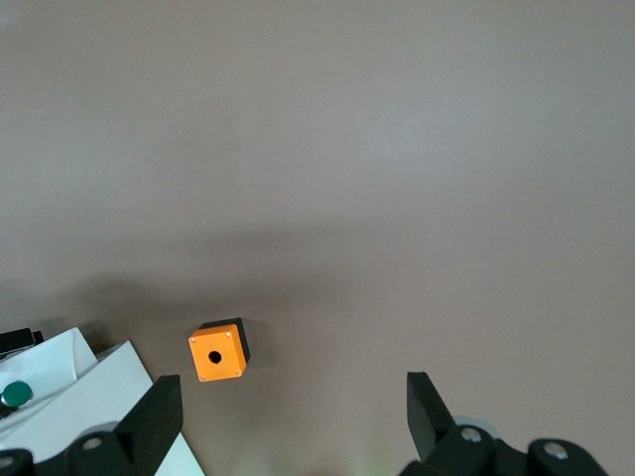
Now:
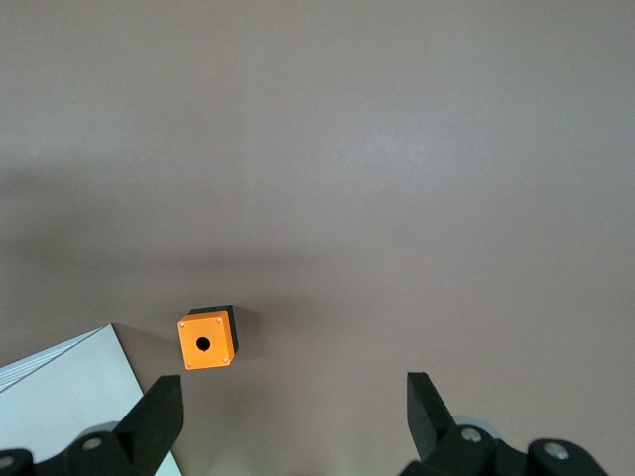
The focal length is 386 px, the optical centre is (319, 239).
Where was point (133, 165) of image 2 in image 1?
[137, 188]
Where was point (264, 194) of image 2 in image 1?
[264, 209]
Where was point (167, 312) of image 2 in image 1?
[179, 326]
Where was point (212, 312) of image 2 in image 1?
[222, 326]
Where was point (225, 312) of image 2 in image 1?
[234, 326]
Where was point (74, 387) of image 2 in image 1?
[97, 405]
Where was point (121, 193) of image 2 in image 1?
[128, 217]
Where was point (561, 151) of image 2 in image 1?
[559, 146]
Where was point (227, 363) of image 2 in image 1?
[239, 374]
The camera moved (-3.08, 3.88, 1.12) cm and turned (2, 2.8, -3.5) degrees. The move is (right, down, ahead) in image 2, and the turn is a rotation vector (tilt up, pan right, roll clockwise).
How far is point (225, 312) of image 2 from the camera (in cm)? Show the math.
Same point in image 1: (234, 326)
Lens distortion: small
Corrected for the turn = (234, 326) rotated by (-2, -2.8, 3.5) degrees = (207, 335)
Disparity in y = 335 - 312 = 23 px
Pixels from centre = 335 - 239 = 96 px
Depth = (focal length * move down - pixels from centre * move ahead) / disparity = (386 * 3.88 - 96 * 1.12) / 23 = (1497.68 - 107.52) / 23 = 1390.16 / 23 = 60.4 cm
